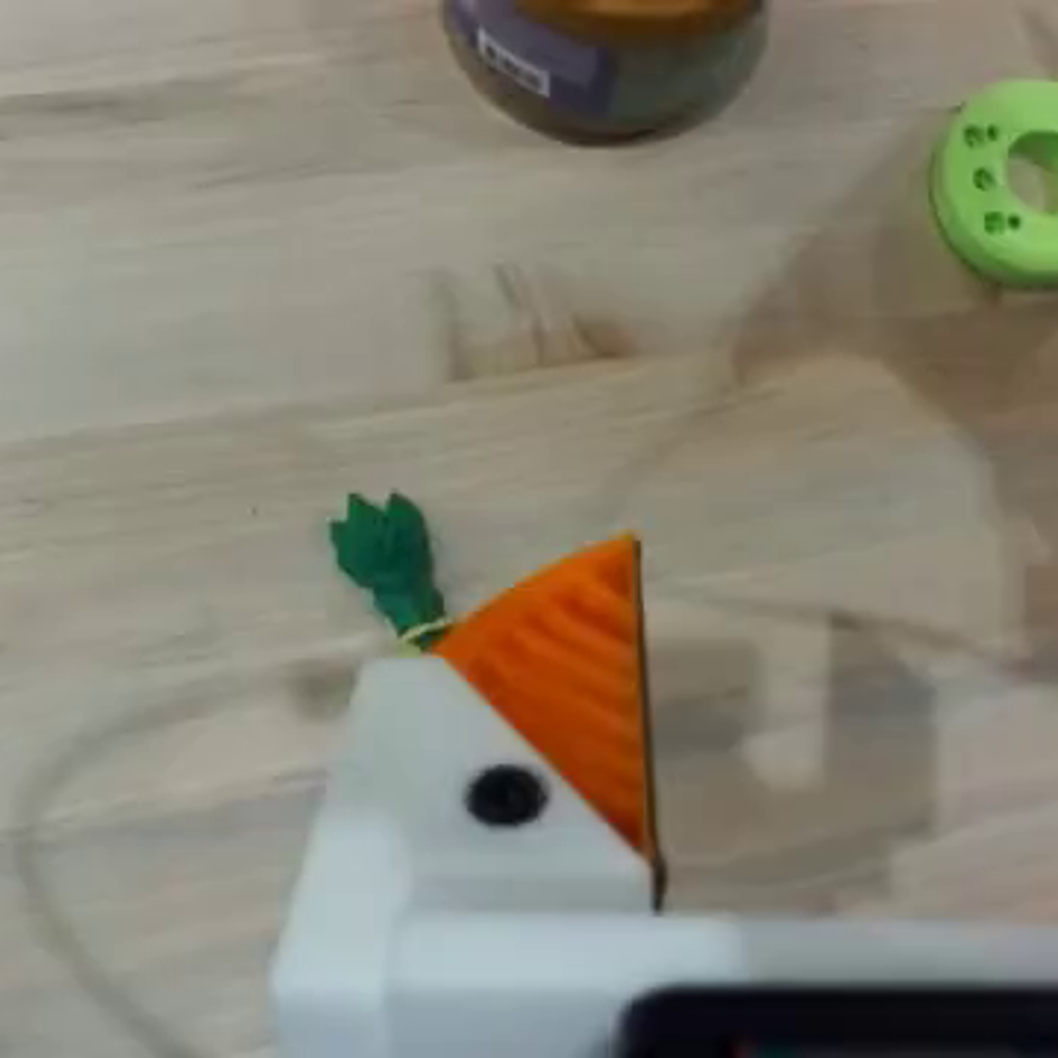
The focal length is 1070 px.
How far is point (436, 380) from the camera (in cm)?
42.1
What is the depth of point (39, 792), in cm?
38.0
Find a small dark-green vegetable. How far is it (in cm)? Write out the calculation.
Pixel: (389, 559)
Opposite edges: (371, 501), (405, 635)
Size in pixels = sqrt((405 - 371)^2 + (635 - 501)^2) = 138 px
Real size: about 5.1 cm
Distance from the camera = focal length * real size / size in pixels = 1070 * 5.1 / 138 = 39.5 cm
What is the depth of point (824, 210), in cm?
45.5
